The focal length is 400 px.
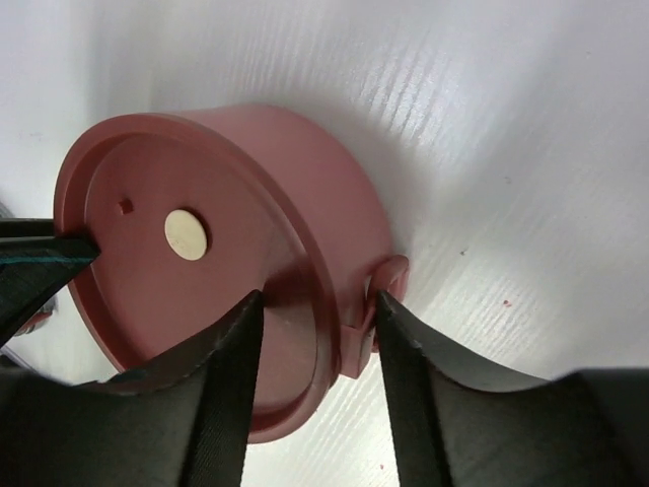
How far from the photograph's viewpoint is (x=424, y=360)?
84mm

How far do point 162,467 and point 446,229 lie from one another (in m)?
0.141

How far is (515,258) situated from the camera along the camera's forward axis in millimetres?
163

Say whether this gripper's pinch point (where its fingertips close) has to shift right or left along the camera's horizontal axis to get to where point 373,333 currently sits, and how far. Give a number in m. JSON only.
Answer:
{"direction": "right", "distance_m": 0.020}

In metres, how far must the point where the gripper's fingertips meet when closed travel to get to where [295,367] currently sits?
0.028

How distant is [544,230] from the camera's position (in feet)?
0.506

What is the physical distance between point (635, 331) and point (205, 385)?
163mm

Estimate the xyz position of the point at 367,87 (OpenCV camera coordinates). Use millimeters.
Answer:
(19, -65, 165)

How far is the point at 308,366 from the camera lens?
14.8 cm

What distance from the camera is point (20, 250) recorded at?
16.8 cm

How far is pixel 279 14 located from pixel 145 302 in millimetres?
144

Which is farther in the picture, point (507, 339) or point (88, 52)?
point (88, 52)

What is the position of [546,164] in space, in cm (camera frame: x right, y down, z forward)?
(8.3, -3.0, 14.6)

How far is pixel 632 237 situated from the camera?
0.142 m

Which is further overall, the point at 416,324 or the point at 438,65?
the point at 438,65

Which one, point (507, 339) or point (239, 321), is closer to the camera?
point (239, 321)

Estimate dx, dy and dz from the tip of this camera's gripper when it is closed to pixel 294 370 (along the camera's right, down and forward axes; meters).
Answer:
(-0.009, 0.028, 0.005)

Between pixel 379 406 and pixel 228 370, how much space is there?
0.509 feet

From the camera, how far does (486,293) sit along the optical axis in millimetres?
173

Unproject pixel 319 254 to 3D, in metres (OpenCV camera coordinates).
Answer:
(-0.001, 0.003, 0.123)

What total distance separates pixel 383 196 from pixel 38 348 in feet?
1.344

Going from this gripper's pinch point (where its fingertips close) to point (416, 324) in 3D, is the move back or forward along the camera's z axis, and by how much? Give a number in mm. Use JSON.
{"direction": "back", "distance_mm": 40}

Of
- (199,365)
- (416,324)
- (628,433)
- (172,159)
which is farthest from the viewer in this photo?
(172,159)

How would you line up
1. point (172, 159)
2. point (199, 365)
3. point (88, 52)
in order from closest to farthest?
point (199, 365)
point (172, 159)
point (88, 52)

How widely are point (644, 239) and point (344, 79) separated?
5.09 inches

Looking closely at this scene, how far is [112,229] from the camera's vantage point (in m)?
0.179

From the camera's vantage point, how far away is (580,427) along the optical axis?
0.036 meters
